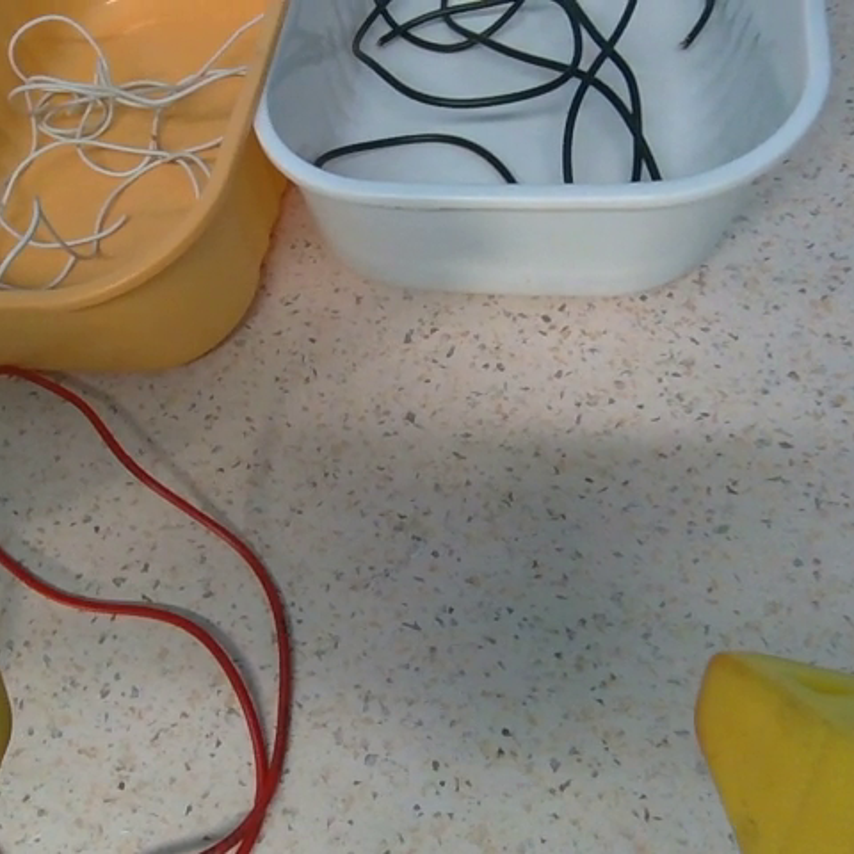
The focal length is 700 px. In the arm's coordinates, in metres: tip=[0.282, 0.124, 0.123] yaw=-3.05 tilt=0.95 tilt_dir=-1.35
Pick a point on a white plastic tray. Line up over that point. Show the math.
White plastic tray: pixel (418, 217)
Going straight down, the gripper lands at: (422, 744)
Offset right in the picture ~ 0.013 m
Offset up in the picture ~ 0.136 m
Picture right, in the arm's axes = (cos(yaw), sin(yaw)) = (cos(-3.05), sin(-3.05)) = (-0.996, -0.091)
Picture up, in the arm's axes = (-sin(yaw), cos(yaw)) = (0.091, -0.996)
Move = offset right * picture right + offset up * picture up = 0.013 * (-0.996, -0.091) + 0.136 * (0.091, -0.996) = (-0.001, -0.137) m
Target = tip + move = (0.282, 0.124) + (-0.001, -0.137) = (0.281, -0.013) m
Distance to move = sqrt((-0.001)**2 + (-0.137)**2) = 0.137 m
Lined up to begin with (within 0.02 m)? 0.137 >= 0.02, so no
